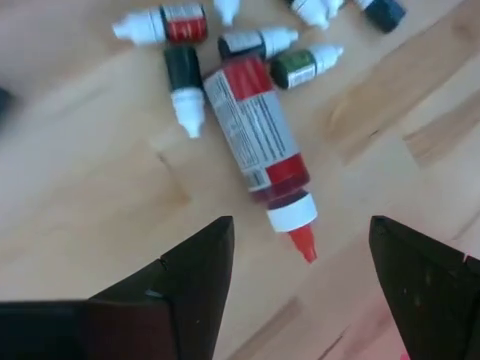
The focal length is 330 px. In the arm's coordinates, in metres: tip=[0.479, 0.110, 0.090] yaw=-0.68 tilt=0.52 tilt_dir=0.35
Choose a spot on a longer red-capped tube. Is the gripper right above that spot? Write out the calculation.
Longer red-capped tube: pixel (259, 135)
Where the gripper would land: (252, 222)
Gap right in the picture ≈ -0.004 m
Gap up in the picture ≈ 0.047 m
Picture right, in the arm's axes = (cos(yaw), sin(yaw)) = (cos(-0.68), sin(-0.68)) = (0.778, -0.629)
Picture up, in the arm's axes = (-sin(yaw), cos(yaw)) = (0.629, 0.778)
Move = gap right × picture right + gap up × picture up = -0.004 × (0.778, -0.629) + 0.047 × (0.629, 0.778) = (0.026, 0.039) m
Goal = tip + move = (0.479, 0.110) + (0.026, 0.039) = (0.505, 0.149) m
Length of the move = √(0.026² + 0.039²) = 0.047 m
Lined up (within 0.02 m)? 0.047 ≥ 0.02, so no
